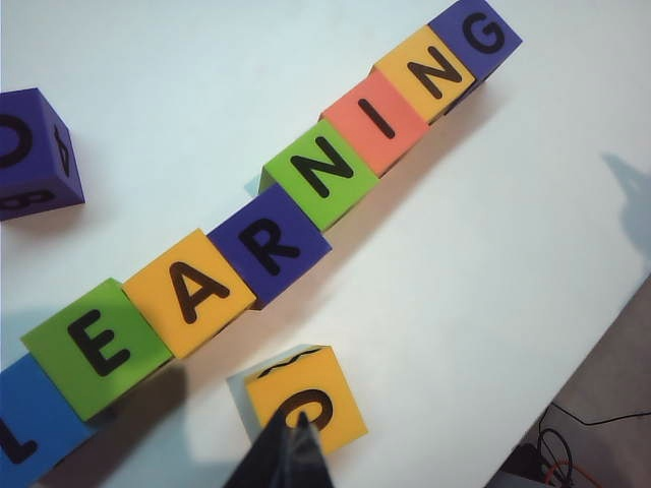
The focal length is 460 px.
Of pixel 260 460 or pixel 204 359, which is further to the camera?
pixel 204 359

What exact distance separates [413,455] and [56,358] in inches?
8.49

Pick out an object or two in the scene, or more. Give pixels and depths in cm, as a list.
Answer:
- spare purple block (36, 154): 24.1 cm

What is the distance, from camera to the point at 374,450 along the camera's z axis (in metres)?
0.295

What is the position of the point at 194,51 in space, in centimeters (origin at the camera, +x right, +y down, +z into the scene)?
(-9.7, -13.5, 32.2)

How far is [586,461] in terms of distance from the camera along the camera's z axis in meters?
1.311

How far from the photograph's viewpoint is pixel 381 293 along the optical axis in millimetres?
316

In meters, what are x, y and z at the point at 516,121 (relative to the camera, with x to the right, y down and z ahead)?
(0.142, -0.097, 0.363)

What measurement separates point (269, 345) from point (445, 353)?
120 millimetres

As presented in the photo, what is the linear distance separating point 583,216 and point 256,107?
260 mm

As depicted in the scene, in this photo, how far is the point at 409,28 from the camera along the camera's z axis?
36.0 centimetres

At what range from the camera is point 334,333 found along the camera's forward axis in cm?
30.4

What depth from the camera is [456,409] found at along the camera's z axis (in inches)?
12.23

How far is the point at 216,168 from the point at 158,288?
11.0cm

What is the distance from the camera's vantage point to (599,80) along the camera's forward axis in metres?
0.387

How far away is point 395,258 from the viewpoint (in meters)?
0.322

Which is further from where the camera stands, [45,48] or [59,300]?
[45,48]

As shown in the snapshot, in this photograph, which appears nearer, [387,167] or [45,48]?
[387,167]
